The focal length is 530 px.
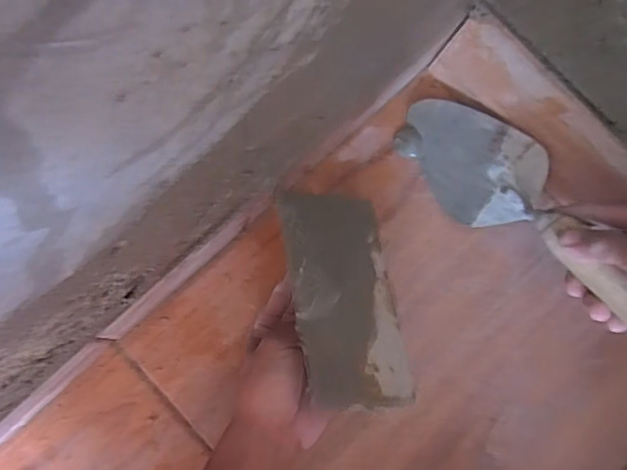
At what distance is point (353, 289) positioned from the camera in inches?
15.61

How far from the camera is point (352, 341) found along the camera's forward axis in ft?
1.235

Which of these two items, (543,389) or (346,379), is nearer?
(346,379)

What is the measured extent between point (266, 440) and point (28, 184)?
0.294 meters

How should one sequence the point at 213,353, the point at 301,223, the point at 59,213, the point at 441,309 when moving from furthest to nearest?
the point at 441,309, the point at 213,353, the point at 301,223, the point at 59,213

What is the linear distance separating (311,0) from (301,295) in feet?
0.806

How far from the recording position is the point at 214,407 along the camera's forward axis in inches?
17.00

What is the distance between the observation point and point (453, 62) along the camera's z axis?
0.505 m

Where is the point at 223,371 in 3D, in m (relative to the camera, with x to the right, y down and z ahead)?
(-0.079, 0.118, 0.441)

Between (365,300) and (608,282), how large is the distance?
0.170m

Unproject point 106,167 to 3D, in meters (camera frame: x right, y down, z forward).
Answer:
(-0.053, -0.017, 0.127)

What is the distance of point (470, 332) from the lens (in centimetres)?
49.3

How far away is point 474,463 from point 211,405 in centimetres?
22.7

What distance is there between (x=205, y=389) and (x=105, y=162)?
0.345 metres

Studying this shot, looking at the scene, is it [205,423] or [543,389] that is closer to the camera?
[205,423]

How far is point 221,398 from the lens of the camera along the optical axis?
1.432ft

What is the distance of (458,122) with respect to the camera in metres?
0.505

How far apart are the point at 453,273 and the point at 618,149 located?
15.3 cm

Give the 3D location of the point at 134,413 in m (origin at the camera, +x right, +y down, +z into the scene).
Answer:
(-0.149, 0.149, 0.412)

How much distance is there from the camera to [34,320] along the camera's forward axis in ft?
0.599

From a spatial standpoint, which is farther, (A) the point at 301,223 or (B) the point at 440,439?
(B) the point at 440,439

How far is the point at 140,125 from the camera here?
12.3 centimetres

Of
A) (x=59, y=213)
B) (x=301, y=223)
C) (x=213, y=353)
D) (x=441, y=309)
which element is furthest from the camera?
(x=441, y=309)
